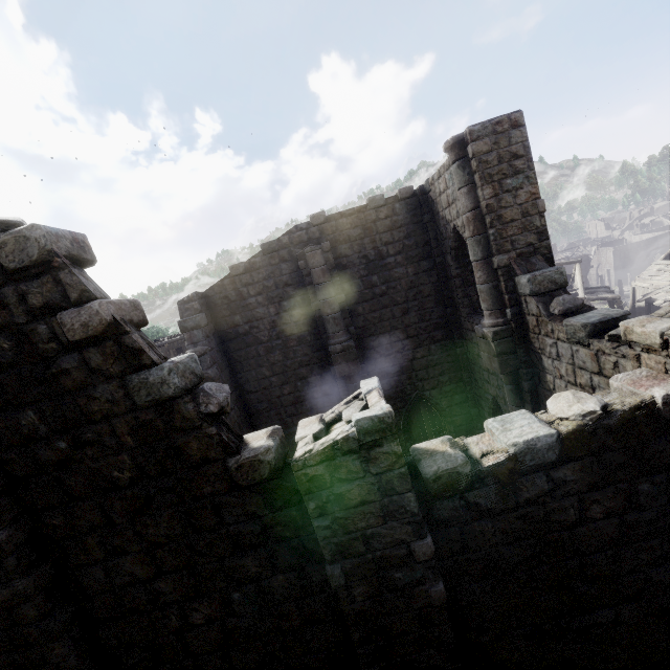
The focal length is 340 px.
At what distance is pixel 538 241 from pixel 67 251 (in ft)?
30.0

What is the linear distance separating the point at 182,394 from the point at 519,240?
8.02m

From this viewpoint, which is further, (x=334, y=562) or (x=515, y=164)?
(x=515, y=164)

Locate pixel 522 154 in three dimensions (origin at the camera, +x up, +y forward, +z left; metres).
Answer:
(4.18, 7.75, -4.35)

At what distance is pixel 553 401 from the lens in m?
4.82

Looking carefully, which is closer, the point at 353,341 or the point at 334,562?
the point at 334,562

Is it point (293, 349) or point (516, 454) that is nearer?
point (516, 454)

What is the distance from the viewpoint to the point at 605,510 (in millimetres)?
4445

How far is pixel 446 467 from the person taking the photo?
435 cm

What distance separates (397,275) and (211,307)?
24.5 feet

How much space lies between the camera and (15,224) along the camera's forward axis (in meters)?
3.91

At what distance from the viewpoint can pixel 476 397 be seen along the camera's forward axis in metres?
13.4

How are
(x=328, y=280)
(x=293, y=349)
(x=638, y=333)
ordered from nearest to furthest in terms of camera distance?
1. (x=638, y=333)
2. (x=328, y=280)
3. (x=293, y=349)

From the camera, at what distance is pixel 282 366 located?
1382 cm

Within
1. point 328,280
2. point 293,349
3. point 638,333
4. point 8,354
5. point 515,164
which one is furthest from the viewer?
point 293,349

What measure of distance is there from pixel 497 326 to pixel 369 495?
6.39 m

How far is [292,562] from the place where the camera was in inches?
183

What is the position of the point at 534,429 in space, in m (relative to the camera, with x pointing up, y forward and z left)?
(-1.24, 4.39, -2.61)

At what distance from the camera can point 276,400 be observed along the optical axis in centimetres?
1408

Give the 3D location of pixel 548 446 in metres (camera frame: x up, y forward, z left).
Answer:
(-1.42, 4.26, -2.71)

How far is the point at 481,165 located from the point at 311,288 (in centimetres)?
706

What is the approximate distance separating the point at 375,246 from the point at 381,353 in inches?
168

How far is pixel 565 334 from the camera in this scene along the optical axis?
22.2 feet
